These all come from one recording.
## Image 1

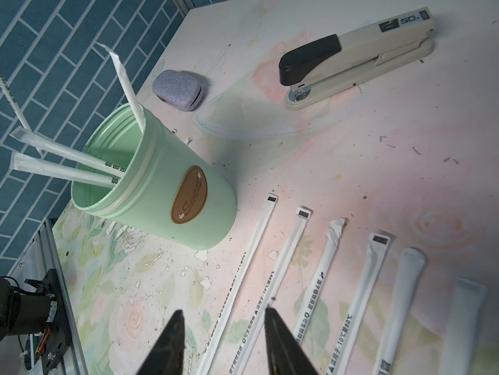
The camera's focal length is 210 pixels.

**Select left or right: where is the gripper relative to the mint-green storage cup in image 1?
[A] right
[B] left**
[A]

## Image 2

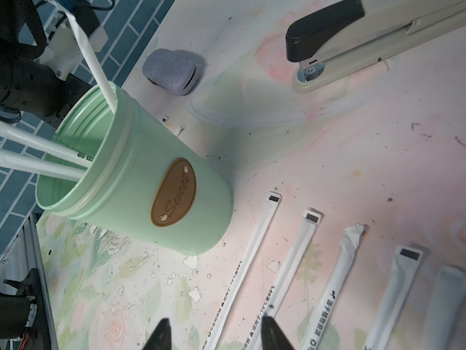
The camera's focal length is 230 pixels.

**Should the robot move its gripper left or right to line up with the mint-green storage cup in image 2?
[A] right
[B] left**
[B]

